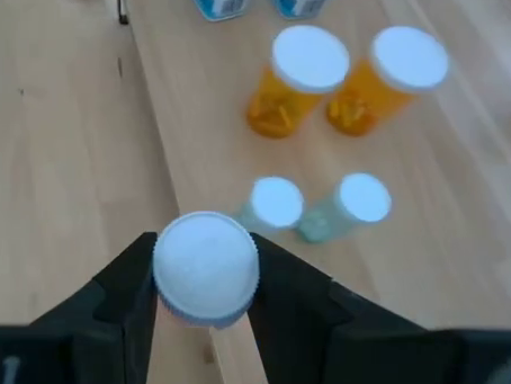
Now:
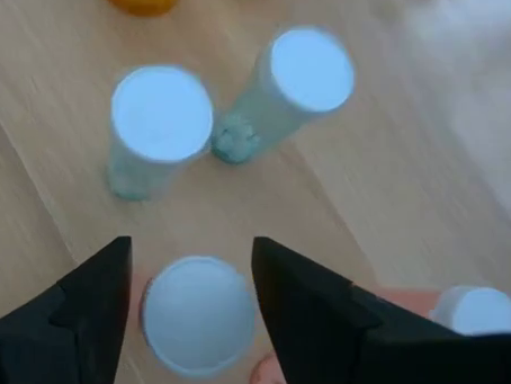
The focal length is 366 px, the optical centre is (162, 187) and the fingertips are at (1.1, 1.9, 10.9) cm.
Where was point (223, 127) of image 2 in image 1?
[307, 217]
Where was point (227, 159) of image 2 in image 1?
[305, 238]
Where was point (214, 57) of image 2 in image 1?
[310, 172]
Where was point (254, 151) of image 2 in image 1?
[324, 236]
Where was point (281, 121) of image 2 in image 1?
[343, 221]
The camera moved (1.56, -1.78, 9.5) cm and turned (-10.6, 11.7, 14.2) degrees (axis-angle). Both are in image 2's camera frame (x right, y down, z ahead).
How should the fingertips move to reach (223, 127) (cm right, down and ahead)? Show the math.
In image 1: (307, 217)
Lens distortion: small
With the camera's turn undone = (307, 217) rotated by (10.6, -11.7, -14.2) degrees = (222, 124)
Shift in y = 124 - 127 = -3 px, too small to triangulate
Depth by eye ≈ 15.0 cm
Right of the camera = (x - centre x) · depth / focal length = (223 - 162) · 15.0 / 366 = 2.5 cm
Down from the camera = (y - centre y) · depth / focal length = (127 - 187) · 15.0 / 366 = -2.5 cm
From the fingertips = (right, down, depth) - fingertips = (2.5, -2.5, 15.0) - (1.1, 1.9, 10.9) = (1.4, -4.4, 4.1) cm
Between the fingers? no
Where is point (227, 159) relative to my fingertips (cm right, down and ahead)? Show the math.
In image 1: (305, 238)
Lens distortion: small
With the camera's turn undone = (305, 238) rotated by (10.6, -11.7, -14.2) degrees = (224, 144)
Shift in y = 144 - 159 = -15 px
Pixels from centre = 144 - 187 = -43 px
Depth = (focal length · move down - pixels from centre · move ahead) / shift = (366 · (-1.78) - (-43) · 9.5) / (-15) = (-651.48 - (-408.5)) / (-15) = -242.98 / (-15) = 16.2 cm
Right of the camera = (x - centre x) · depth / focal length = (227 - 162) · 16.2 / 366 = 2.9 cm
Down from the camera = (y - centre y) · depth / focal length = (159 - 187) · 16.2 / 366 = -1.2 cm
From the fingertips = (right, down, depth) - fingertips = (2.9, -1.2, 16.2) - (1.1, 1.9, 10.9) = (1.8, -3.1, 5.3) cm
Between the fingers? no
